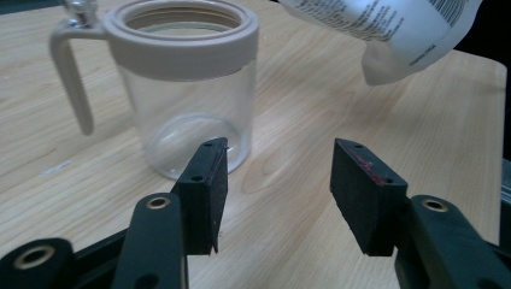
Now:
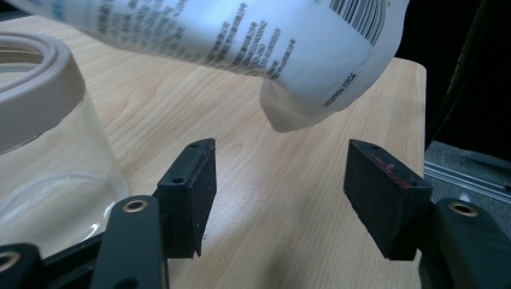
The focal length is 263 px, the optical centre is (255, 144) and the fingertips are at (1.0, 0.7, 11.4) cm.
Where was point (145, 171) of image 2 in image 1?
[261, 119]
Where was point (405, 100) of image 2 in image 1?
[484, 84]
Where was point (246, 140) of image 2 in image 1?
[336, 109]
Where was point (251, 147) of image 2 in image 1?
[341, 115]
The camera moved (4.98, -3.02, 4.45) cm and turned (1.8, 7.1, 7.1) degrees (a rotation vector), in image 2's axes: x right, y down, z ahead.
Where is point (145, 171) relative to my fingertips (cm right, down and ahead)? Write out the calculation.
Same point in image 1: (261, 119)
Lens distortion: small
With the camera's turn undone = (261, 119) rotated by (-1.8, -7.1, -7.1) degrees = (226, 129)
Disparity in x = 226 − 145 = 81 px
Pixels from centre = 226 − 255 = -29 px
Depth = (focal length × move right − pixels from centre × move ahead) / disparity = (263 × 4.98 − (-29) × 4.45) / 81 = (1309.74 − (-129.05)) / 81 = 1438.79 / 81 = 17.8 cm
Right of the camera = (x − centre x) × depth / focal length = (145 − 255) × 17.8 / 263 = -7.4 cm
Down from the camera = (y − centre y) × depth / focal length = (171 − 144) × 17.8 / 263 = 1.8 cm
Offset = (right, down, depth) − fingertips = (-7.4, 1.8, 17.8) − (1.0, 0.7, 11.4) = (-8.4, 1.1, 6.4) cm
If I closed now, would that point be between the fingertips? no
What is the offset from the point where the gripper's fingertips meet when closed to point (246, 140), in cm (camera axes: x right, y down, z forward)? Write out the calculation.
Same point in image 1: (336, 109)
Lens distortion: small
With the camera's turn undone = (336, 109) rotated by (-1.8, -7.1, -7.1) degrees = (297, 111)
Disparity in x = 297 − 246 = 51 px
Pixels from centre = 297 − 255 = 42 px
Depth = (focal length × move right − pixels from centre × move ahead) / disparity = (263 × 4.98 − 42 × 4.45) / 51 = (1309.74 − 186.9) / 51 = 1122.84 / 51 = 22.0 cm
Right of the camera = (x − centre x) × depth / focal length = (246 − 255) × 22.0 / 263 = -0.8 cm
Down from the camera = (y − centre y) × depth / focal length = (140 − 144) × 22.0 / 263 = -0.3 cm
Offset = (right, down, depth) − fingertips = (-0.8, -0.3, 22.0) − (1.0, 0.7, 11.4) = (-1.8, -1.0, 10.6) cm
If I closed now, would that point be between the fingertips? no
